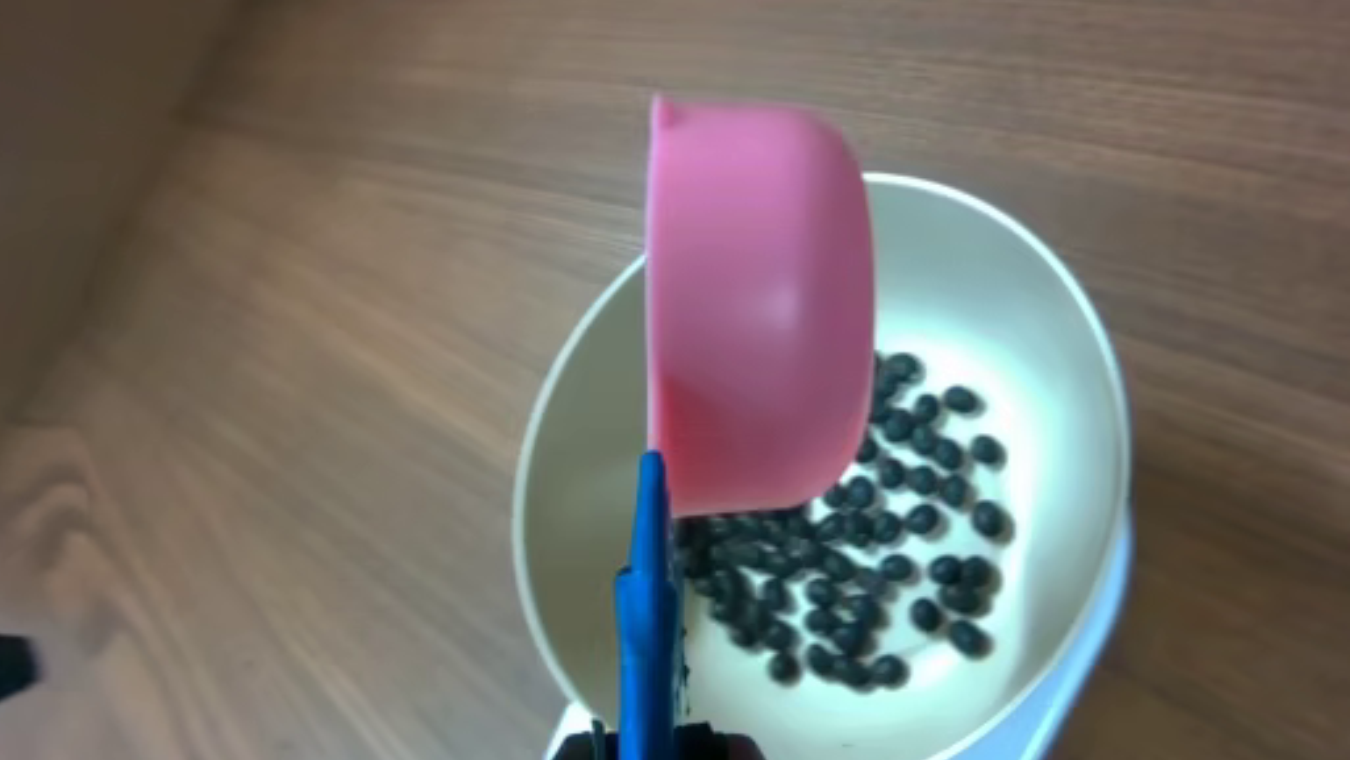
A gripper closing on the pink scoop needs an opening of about 0.03 metres.
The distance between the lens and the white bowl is 0.24 metres.
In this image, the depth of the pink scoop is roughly 0.12 metres.
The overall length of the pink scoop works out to 0.06 metres.
